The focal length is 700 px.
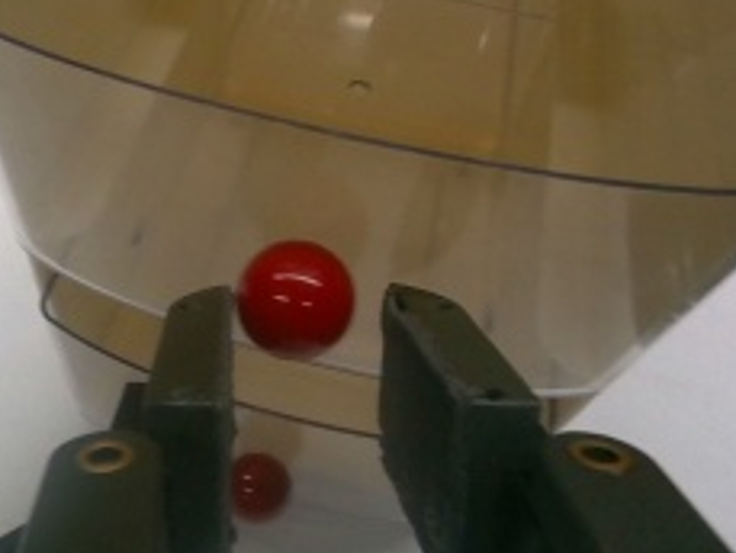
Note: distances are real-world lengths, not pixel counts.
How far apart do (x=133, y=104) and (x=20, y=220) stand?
0.05m

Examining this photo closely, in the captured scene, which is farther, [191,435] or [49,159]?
[49,159]

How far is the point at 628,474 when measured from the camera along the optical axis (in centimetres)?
7.3

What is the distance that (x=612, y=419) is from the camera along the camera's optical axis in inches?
10.46

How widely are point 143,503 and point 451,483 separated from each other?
0.112 ft

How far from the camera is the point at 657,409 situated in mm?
273

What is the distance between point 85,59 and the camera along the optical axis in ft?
0.49

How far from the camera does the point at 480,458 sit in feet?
0.25

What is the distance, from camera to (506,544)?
0.08 meters

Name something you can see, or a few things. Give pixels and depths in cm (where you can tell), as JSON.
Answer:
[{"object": "red ball knob", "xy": [297, 297]}, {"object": "smaller red knob", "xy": [261, 487], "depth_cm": 16.4}]

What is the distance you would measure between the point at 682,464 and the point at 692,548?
22.0cm

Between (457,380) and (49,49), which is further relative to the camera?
(49,49)

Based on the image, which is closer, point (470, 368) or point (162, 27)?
point (470, 368)

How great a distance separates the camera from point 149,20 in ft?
0.60

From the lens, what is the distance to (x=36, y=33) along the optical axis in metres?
0.13

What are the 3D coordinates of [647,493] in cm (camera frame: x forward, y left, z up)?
(7.0, -2.6, -2.0)

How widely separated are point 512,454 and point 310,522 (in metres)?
0.16

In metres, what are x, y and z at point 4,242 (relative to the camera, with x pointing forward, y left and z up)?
(0.255, 0.142, 0.014)
